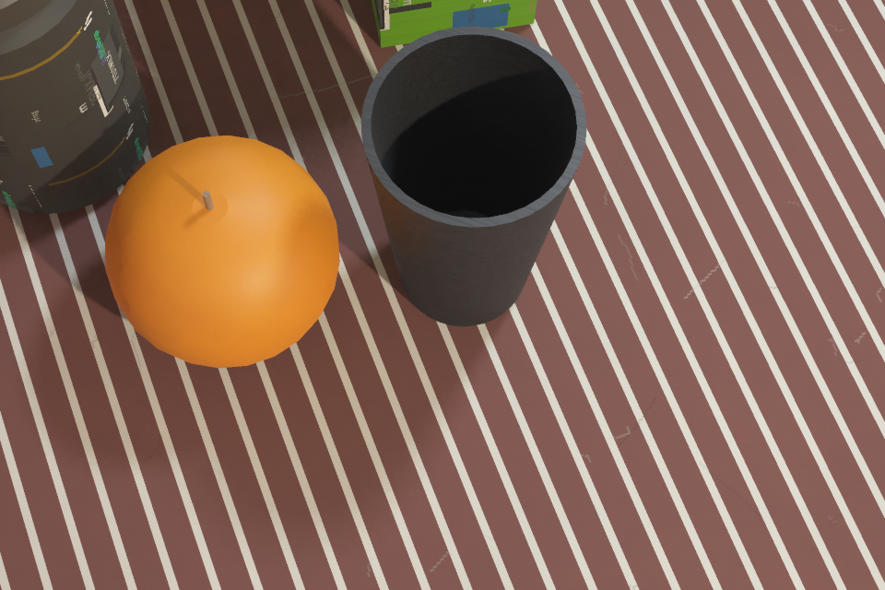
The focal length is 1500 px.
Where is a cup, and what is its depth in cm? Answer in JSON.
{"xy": [471, 159], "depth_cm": 53.8}
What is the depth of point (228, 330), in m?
0.50
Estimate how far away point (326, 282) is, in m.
0.52
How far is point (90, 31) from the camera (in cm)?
48.7
